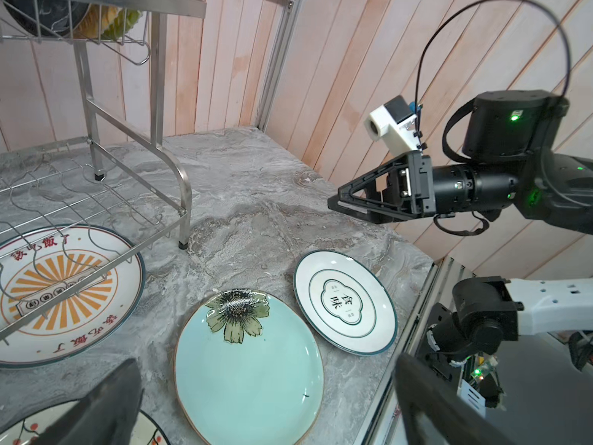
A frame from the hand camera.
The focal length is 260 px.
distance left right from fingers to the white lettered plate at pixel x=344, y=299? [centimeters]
Right: 14.1 cm
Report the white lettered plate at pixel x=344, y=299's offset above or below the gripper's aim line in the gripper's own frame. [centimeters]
Down: 24.6 cm
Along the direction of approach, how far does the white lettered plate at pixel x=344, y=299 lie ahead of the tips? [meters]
0.298 m
